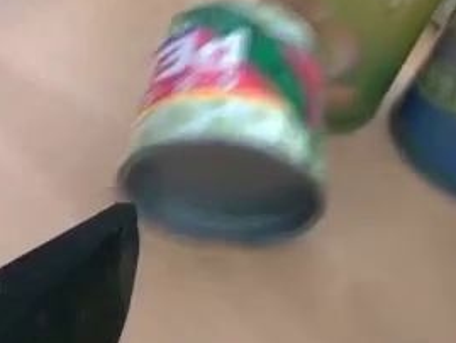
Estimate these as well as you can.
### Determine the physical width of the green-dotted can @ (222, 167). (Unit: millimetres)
It measures about 54 millimetres.

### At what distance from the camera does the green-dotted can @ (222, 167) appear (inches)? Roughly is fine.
7 inches, roughly.

